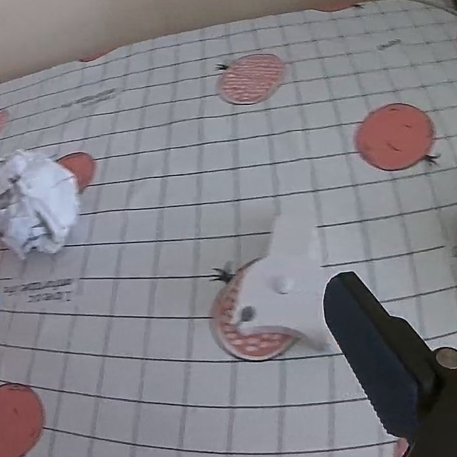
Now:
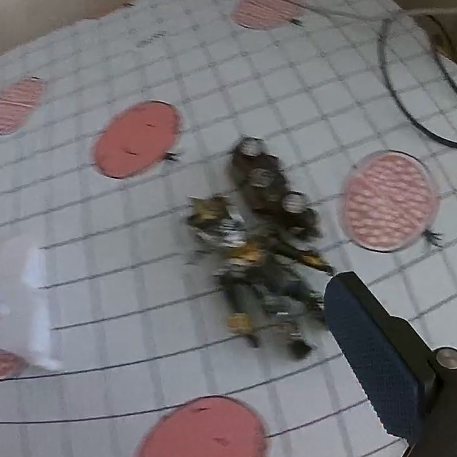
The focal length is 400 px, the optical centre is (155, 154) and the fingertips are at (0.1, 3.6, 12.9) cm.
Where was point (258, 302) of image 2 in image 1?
out of view
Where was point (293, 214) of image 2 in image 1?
out of view
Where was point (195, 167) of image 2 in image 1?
[452, 172]
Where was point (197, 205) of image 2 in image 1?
out of view
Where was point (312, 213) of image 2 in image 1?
out of view
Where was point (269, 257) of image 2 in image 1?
out of view
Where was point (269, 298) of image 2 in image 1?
out of view
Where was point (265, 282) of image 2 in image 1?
out of view
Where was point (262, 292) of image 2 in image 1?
out of view
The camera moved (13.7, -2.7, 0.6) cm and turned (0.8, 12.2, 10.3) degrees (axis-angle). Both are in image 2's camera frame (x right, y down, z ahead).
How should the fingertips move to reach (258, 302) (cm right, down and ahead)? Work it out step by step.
In image 1: out of view, so can't triangulate
Estimated depth ≈ 18.9 cm
Right of the camera ≈ 5.2 cm
Down from the camera ≈ 7.5 cm
From the fingertips = (right, down, depth) - fingertips = (5.2, 7.5, 18.9) - (0.1, 3.6, 12.9) = (5.1, 3.9, 6.0) cm
Would the fingertips close on that exact spot? no
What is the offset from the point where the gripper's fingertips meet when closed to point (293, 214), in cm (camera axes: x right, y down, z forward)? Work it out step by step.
In image 1: out of view, so can't triangulate
Estimated depth ≈ 19.5 cm
Right of the camera ≈ 7.1 cm
Down from the camera ≈ 3.0 cm
From the fingertips = (right, down, depth) - fingertips = (7.1, 3.0, 19.5) - (0.1, 3.6, 12.9) = (7.0, -0.6, 6.6) cm
Would the fingertips close on that exact spot? no
